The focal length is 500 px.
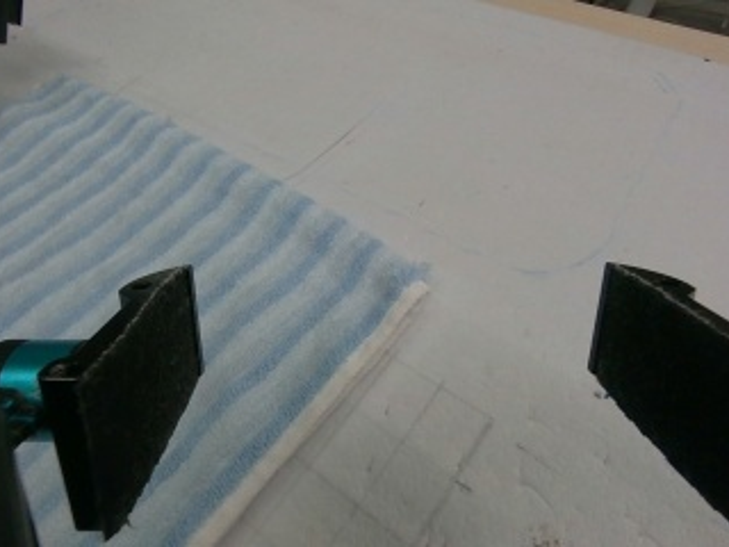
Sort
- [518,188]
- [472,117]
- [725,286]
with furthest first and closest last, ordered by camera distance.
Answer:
1. [472,117]
2. [518,188]
3. [725,286]

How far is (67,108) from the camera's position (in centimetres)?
28.4

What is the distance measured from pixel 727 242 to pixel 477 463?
14.4 centimetres

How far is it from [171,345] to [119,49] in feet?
1.029

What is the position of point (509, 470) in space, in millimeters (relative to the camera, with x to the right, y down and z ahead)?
(45, 61, 155)

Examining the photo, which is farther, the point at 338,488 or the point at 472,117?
the point at 472,117

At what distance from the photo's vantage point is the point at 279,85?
11.42 inches

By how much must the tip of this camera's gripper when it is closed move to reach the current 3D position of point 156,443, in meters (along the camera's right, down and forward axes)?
(-0.039, 0.022, -0.032)

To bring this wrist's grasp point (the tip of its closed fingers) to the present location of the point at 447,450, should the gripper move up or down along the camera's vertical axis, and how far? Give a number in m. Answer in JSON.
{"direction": "down", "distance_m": 0.050}

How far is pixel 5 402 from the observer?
65 mm

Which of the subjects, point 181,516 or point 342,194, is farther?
point 342,194

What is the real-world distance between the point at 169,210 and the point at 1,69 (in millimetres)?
202

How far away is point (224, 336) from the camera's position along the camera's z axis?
0.186 meters

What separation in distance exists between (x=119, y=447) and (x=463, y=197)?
0.615 ft

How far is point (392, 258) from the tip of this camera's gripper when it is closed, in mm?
96

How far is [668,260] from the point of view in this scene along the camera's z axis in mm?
202

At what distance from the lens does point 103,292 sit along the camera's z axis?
0.655 ft

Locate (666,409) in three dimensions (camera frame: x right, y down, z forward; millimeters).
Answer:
(50, 22, 83)

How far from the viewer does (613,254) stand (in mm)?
205

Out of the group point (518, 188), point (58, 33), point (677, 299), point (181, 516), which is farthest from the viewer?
point (58, 33)

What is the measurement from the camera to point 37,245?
217 millimetres

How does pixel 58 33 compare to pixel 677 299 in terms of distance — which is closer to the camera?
pixel 677 299

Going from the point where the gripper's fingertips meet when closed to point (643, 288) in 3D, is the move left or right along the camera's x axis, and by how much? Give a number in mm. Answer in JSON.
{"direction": "right", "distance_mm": 44}

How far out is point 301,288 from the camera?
0.654 feet

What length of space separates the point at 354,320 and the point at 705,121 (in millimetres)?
210

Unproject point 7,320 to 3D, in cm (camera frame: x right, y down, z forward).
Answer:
(-14.4, 1.9, 19.3)
